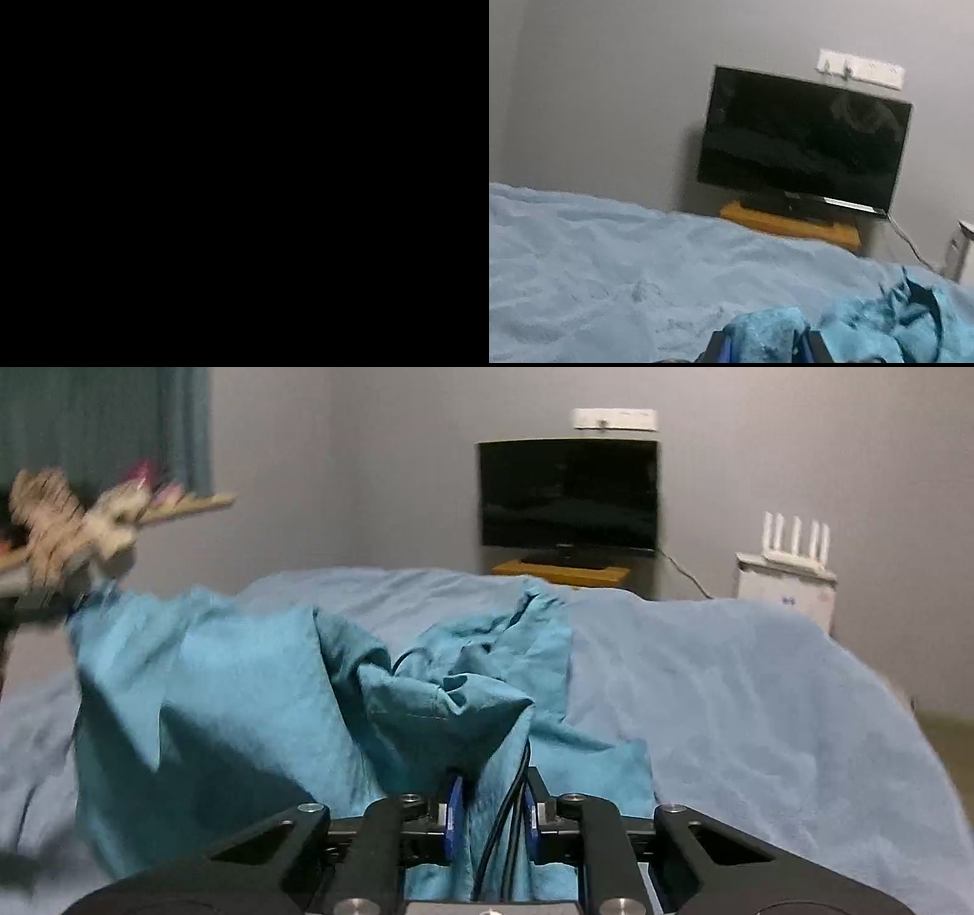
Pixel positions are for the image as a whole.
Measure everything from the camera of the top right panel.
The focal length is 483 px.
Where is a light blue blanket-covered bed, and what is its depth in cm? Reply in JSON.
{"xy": [497, 286], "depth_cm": 60.6}
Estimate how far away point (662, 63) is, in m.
1.922
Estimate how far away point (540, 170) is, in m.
2.076
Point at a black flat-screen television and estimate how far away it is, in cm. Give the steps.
Location: (805, 146)
Endpoints: (705, 123), (901, 159)
Apparent size = sqrt((901 - 705)**2 + (159 - 123)**2) = 199 px
True size ~ 73.8 cm
Distance from the camera = focal length * true size / apparent size = 483 * 73.8 / 199 = 179.1 cm
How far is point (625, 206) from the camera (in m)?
1.052
